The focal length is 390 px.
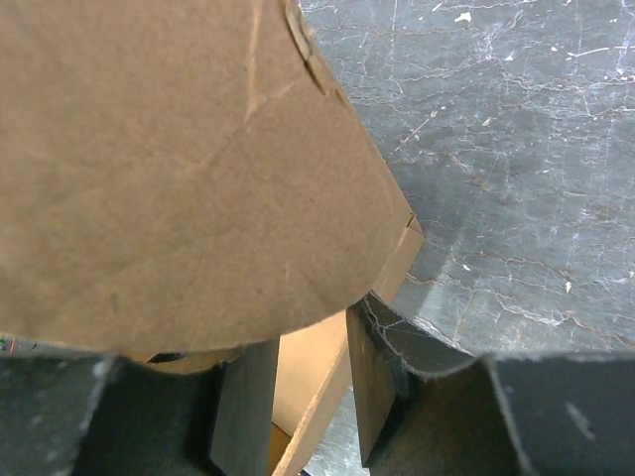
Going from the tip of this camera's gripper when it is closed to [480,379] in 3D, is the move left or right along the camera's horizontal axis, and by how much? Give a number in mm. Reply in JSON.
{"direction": "right", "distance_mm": 17}

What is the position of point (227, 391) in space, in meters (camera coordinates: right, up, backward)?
(-0.013, -0.023, -0.058)

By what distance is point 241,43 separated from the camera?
0.204 feet

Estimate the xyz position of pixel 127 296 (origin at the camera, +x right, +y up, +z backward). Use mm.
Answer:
(-30, -9, -61)

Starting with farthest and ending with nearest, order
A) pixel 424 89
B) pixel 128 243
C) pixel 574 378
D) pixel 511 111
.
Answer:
pixel 424 89
pixel 511 111
pixel 128 243
pixel 574 378

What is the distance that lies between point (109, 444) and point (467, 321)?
25.5cm

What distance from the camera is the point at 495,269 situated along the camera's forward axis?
0.824 ft

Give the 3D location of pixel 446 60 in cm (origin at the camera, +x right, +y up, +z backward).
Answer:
(9.3, 12.8, -27.6)

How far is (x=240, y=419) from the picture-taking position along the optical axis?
67 mm

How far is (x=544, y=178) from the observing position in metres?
0.246

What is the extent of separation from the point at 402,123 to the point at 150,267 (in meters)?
0.256

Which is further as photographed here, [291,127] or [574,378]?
[291,127]

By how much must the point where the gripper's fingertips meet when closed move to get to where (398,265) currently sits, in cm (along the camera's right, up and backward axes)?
(5.3, 0.1, -9.3)

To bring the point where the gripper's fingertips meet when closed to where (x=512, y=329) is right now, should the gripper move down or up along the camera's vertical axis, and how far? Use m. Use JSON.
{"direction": "down", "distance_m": 0.041}

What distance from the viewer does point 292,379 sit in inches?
11.67

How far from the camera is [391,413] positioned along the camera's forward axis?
0.193 feet

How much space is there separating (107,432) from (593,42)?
12.53 inches

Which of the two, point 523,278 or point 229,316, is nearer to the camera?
point 229,316

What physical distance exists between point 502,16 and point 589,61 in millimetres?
65

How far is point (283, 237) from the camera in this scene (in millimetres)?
77

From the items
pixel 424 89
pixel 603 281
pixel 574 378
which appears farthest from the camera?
pixel 424 89

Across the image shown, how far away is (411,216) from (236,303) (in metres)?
0.163

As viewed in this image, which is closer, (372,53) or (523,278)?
(523,278)

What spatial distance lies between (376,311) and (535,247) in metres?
0.187

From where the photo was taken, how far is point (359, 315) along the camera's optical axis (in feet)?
0.340

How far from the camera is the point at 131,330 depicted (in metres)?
0.063

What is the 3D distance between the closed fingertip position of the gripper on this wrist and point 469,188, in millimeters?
162
